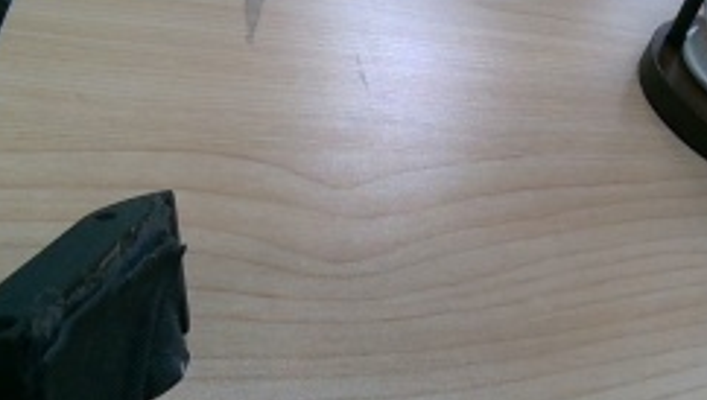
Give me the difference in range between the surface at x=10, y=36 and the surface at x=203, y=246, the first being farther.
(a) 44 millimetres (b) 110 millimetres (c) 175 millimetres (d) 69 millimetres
(a) 44 millimetres
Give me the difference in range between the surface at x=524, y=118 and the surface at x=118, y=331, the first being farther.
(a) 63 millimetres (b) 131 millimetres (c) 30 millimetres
(b) 131 millimetres
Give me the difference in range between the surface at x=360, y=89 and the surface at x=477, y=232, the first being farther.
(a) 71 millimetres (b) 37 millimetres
(b) 37 millimetres
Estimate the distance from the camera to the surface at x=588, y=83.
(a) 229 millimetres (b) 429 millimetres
(a) 229 millimetres
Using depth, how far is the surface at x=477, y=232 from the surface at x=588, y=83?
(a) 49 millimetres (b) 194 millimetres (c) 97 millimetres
(c) 97 millimetres
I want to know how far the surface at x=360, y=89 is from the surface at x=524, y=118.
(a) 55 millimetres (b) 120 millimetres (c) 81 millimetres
(a) 55 millimetres
